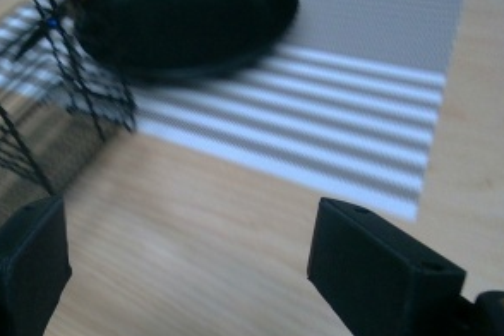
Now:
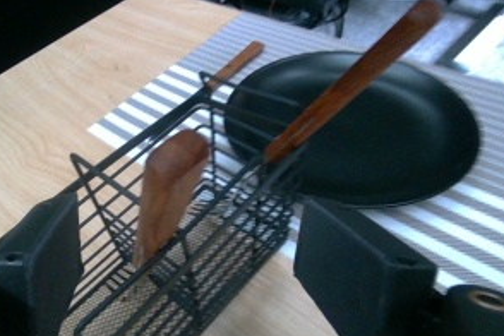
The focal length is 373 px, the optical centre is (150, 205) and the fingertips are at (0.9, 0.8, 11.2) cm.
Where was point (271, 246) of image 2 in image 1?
[118, 122]
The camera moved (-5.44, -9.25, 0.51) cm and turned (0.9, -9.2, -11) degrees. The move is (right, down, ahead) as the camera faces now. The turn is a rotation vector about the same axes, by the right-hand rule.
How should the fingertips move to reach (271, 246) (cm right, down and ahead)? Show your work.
Match in image 1: (118, 122)
Lens distortion: small
Corrected for the turn = (118, 122) rotated by (-0.9, 9.2, 11) degrees = (194, 129)
Shift in y = 129 − 246 = -117 px
Pixels from centre = 129 − 205 = -76 px
Depth = (focal length × move down − pixels from centre × move ahead) ÷ shift = (373 × (-9.25) − (-76) × 0.51) ÷ (-117) = (-3450.25 − (-38.76)) ÷ (-117) = -3411.49 ÷ (-117) = 29.2 cm
Right of the camera = (x − centre x) × depth ÷ focal length = (271 − 150) × 29.2 ÷ 373 = 9.5 cm
Down from the camera = (y − centre y) × depth ÷ focal length = (246 − 205) × 29.2 ÷ 373 = 3.2 cm
From the fingertips = (right, down, depth) − fingertips = (9.5, 3.2, 29.2) − (0.9, 0.8, 11.2) = (8.6, 2.4, 18.0) cm
Would closing now pinch that exact spot? no
